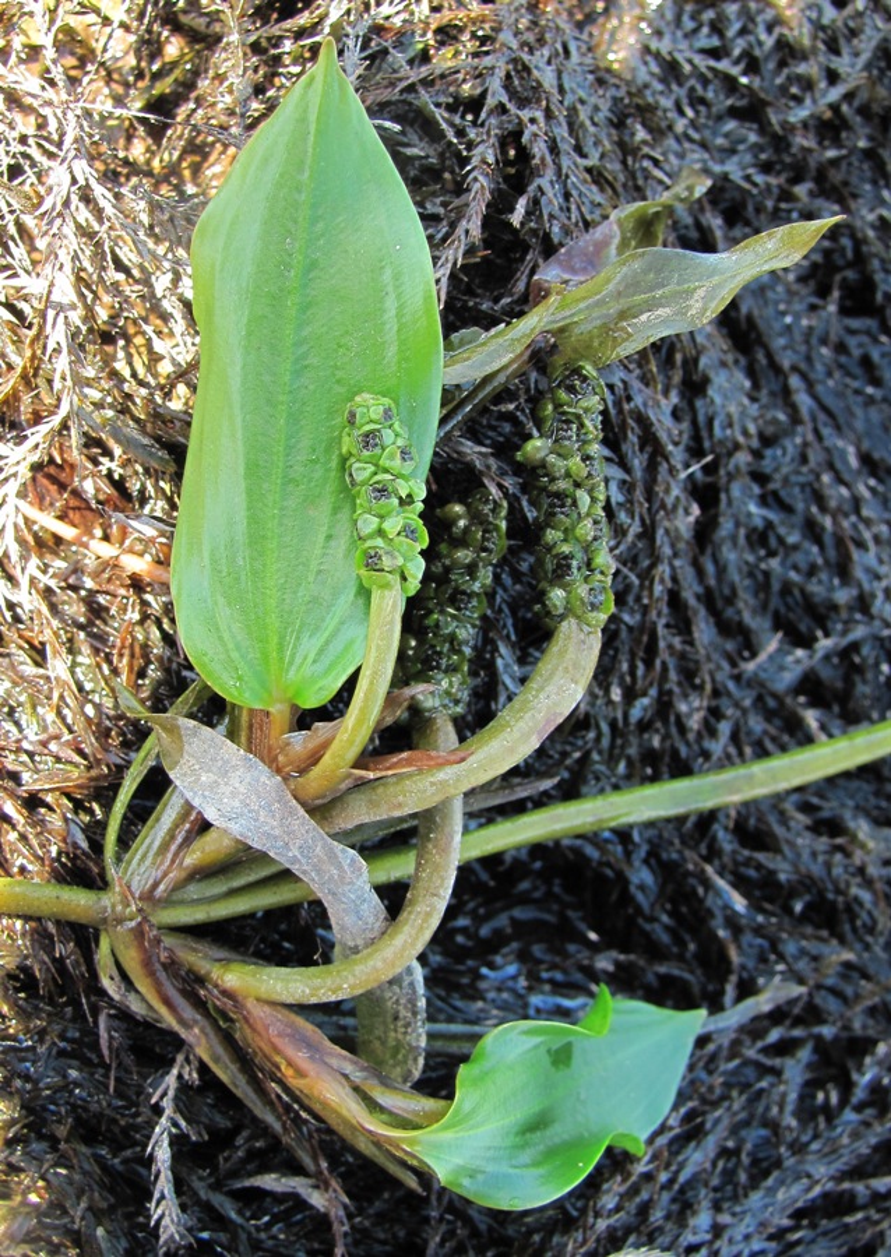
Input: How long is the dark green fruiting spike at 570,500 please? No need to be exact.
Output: approximately 3 centimeters
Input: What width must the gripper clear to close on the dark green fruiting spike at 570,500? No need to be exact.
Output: approximately 1 centimeter
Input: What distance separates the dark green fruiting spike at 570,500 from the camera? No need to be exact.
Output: approximately 19 centimeters
